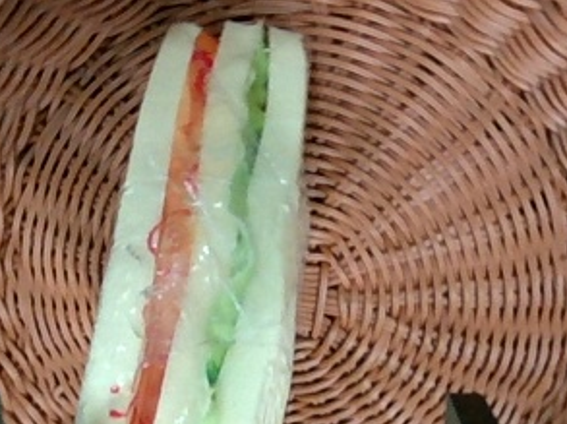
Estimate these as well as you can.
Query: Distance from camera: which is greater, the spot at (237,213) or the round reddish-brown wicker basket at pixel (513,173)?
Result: round reddish-brown wicker basket at pixel (513,173)
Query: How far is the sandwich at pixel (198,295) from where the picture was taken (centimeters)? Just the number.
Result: 19.7
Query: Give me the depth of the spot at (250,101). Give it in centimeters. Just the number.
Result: 23.3
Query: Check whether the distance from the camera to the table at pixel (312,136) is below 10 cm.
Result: table not visible
